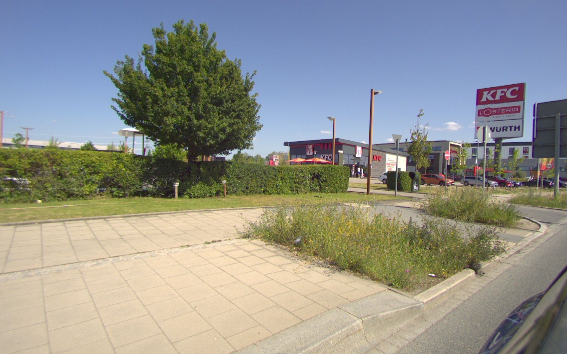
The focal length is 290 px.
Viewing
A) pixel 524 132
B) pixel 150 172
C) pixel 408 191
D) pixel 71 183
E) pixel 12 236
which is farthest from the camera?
pixel 524 132

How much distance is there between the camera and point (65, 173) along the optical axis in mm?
8805

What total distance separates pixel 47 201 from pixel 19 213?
104 inches

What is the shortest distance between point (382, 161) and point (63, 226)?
59.5 m

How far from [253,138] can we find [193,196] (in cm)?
354

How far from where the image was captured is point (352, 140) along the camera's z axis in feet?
172

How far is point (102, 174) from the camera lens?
9297 millimetres

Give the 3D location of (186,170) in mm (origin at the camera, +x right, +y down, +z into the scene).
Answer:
(-3482, -114, 10945)

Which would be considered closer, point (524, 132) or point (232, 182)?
point (232, 182)

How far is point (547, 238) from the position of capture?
7.10 metres

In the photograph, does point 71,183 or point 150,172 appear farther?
point 150,172

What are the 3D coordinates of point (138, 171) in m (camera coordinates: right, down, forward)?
(-4.79, -0.07, 9.95)

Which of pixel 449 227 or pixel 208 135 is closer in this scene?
pixel 449 227

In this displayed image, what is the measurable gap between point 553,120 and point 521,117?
50816mm

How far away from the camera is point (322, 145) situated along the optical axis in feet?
181

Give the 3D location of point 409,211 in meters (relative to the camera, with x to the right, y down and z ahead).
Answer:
(4.51, 1.28, 10.20)

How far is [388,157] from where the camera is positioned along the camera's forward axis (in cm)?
6098

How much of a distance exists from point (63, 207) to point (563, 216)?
53.6 feet

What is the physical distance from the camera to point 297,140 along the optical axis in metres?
58.6

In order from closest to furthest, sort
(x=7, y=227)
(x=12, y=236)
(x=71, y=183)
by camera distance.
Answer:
(x=12, y=236)
(x=7, y=227)
(x=71, y=183)

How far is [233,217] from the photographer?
7.14m

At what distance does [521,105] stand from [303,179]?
65200 mm

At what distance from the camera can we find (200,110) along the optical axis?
9169mm
